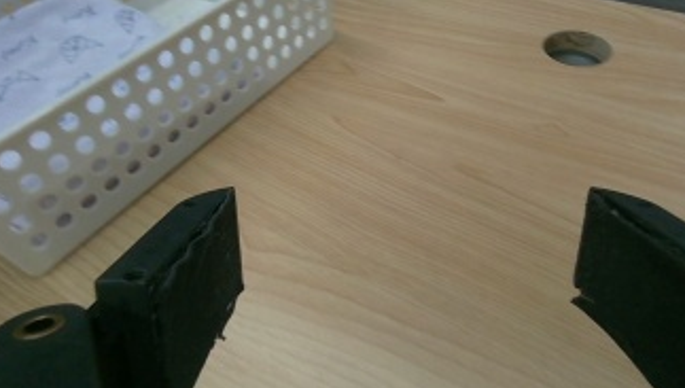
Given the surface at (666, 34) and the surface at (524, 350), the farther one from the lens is the surface at (666, 34).
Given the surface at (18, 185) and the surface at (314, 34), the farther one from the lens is the surface at (314, 34).
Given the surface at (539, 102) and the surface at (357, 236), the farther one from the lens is the surface at (539, 102).
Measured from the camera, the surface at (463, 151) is 278 mm away.
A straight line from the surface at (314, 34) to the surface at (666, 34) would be 270 mm long.
